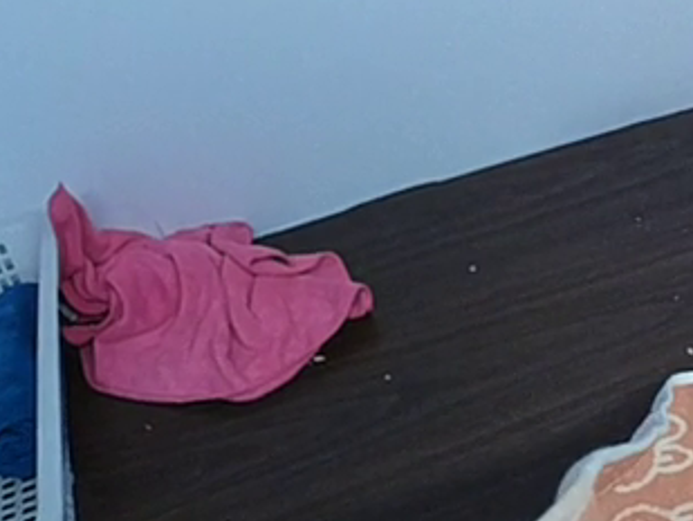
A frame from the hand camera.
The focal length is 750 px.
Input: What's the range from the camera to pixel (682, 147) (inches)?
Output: 25.5in, roughly.
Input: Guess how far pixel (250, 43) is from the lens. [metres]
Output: I'd estimate 0.576m.
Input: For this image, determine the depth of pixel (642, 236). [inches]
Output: That's 22.0in.
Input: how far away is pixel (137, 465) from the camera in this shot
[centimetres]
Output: 47.3cm or so.
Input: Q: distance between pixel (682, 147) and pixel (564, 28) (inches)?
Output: Roughly 6.2in.
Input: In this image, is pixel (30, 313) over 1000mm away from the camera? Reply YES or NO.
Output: NO.
